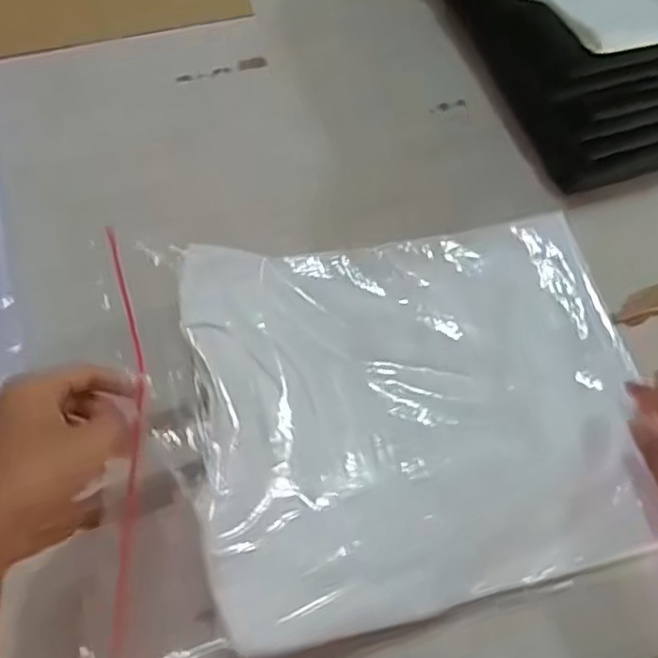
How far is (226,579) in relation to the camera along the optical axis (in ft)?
1.334

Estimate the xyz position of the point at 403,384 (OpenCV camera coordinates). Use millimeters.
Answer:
(54, 39, 492)

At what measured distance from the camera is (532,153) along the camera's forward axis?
23.91 inches

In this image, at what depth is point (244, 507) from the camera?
42.7 cm

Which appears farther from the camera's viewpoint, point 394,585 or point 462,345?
point 462,345

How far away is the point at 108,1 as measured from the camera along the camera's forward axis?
80.6 cm

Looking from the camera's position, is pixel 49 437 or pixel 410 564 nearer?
pixel 49 437

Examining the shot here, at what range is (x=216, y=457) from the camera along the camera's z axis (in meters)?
0.432

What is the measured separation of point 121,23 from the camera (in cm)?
81.7

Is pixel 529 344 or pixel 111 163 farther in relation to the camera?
pixel 111 163

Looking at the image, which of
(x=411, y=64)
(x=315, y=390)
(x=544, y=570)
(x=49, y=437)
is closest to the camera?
(x=49, y=437)

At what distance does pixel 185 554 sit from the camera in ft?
1.341

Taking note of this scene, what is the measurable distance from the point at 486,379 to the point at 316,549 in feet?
0.538

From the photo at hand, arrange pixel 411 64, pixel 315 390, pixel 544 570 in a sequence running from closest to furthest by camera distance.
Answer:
pixel 544 570
pixel 315 390
pixel 411 64

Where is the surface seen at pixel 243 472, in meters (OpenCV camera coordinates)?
(-0.051, 0.087, 0.435)

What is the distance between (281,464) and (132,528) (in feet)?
0.305

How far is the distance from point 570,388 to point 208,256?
278mm

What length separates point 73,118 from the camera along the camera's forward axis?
593 millimetres

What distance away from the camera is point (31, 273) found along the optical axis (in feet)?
1.875

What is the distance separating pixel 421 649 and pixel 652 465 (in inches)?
7.35

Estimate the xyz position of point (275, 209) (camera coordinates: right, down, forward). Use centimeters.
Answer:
(-4.5, -10.3, 60.4)

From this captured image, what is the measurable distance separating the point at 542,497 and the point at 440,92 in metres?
0.389

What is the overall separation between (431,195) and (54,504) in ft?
1.294
